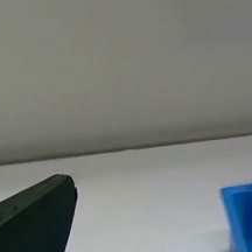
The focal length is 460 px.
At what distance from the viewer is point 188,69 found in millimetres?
650

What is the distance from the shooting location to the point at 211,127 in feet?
2.400

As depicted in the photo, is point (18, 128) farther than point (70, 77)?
Yes

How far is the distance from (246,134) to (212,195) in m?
0.154

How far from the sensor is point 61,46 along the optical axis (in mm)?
620

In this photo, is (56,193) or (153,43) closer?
(56,193)

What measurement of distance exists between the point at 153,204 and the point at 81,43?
0.778ft

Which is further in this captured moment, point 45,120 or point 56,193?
point 45,120

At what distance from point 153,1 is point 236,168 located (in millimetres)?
269

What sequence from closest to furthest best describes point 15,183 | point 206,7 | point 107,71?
1. point 206,7
2. point 107,71
3. point 15,183

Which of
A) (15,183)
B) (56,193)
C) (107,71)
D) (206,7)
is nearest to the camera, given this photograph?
(56,193)

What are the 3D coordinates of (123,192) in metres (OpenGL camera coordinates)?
(-0.003, -0.094, -0.665)

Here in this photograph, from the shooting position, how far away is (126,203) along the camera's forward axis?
650mm

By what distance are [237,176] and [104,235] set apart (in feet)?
0.675

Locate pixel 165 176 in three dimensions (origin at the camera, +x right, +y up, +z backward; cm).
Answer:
(5.8, -7.5, -67.4)

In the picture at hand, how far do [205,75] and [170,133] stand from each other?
0.124 metres

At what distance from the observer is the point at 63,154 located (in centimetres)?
75.9

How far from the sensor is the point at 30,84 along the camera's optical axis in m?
0.661

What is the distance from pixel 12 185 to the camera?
2.299ft

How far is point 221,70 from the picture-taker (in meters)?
0.654

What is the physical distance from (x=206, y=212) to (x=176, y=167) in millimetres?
93

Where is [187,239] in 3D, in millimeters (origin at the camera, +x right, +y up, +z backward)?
(80, -149, -595)

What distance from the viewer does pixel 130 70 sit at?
65.0 cm
